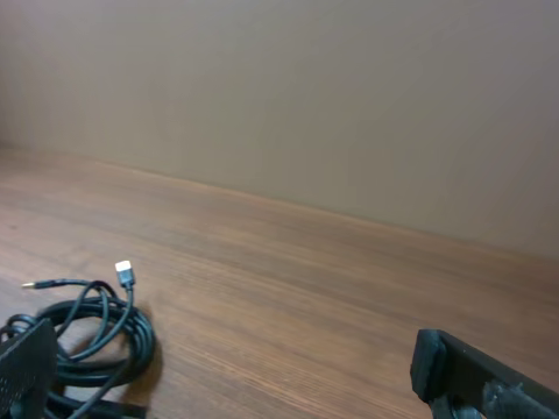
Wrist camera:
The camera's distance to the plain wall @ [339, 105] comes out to 581 millimeters.
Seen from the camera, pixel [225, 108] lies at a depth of 646 millimeters.
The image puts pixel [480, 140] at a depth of 538 millimeters.
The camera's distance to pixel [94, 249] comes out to 470 millimeters.
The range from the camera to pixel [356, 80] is 560 millimeters.
